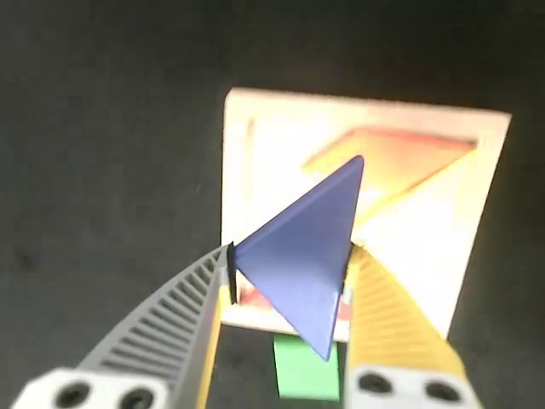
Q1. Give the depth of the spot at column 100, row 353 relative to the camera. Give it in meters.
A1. 0.083 m

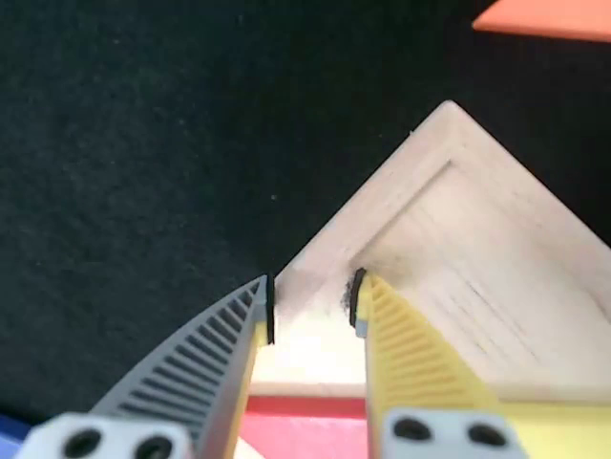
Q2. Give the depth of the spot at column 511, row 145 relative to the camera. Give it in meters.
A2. 0.108 m

